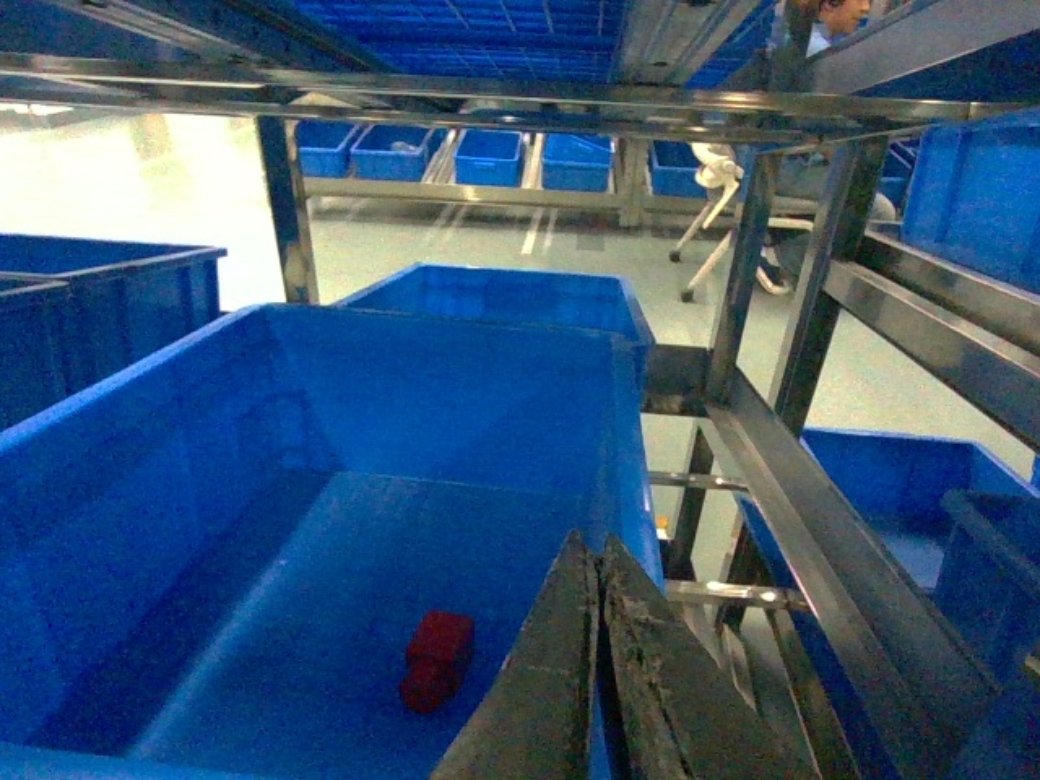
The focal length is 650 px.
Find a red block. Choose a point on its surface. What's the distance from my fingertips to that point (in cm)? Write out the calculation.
Where the fingertips would meet: pixel (586, 553), depth ≈ 10.1 cm
Red block: pixel (439, 657), depth ≈ 38.5 cm
Ahead = object depth − fingertip depth = 38.5 − 10.1 = 28.4 cm
Right of the fingertips ≈ -6.2 cm
Down from the fingertips ≈ 12.6 cm
Straight-line distance = √(ahead² + right² + down²) = √(28.4² + (-6.2)² + 12.6²) = 31.7 cm
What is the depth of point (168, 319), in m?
0.911
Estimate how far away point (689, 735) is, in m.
0.064
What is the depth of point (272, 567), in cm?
49.7
